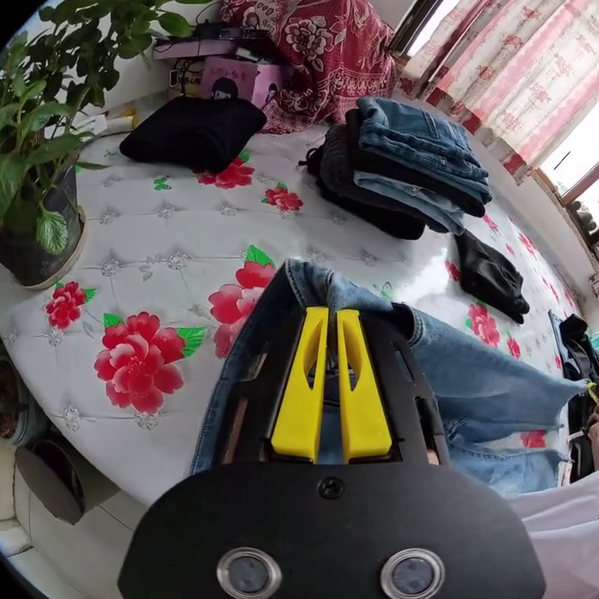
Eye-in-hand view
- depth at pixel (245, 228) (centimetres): 43.6
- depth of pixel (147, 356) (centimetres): 28.6
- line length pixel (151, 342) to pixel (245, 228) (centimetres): 26.3
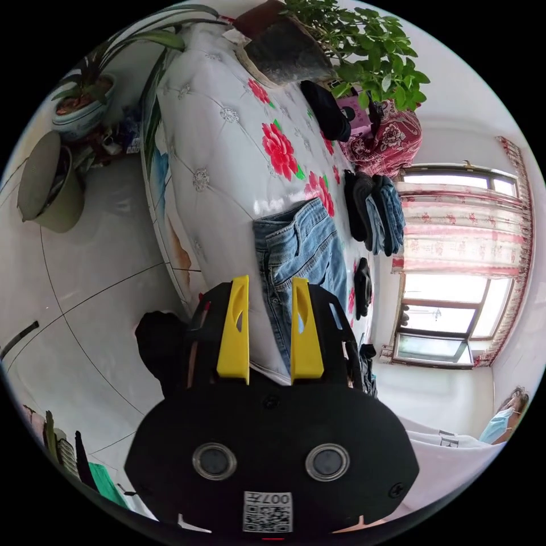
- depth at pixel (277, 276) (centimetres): 22.2
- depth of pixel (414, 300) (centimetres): 201.0
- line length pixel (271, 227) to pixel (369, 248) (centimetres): 72.9
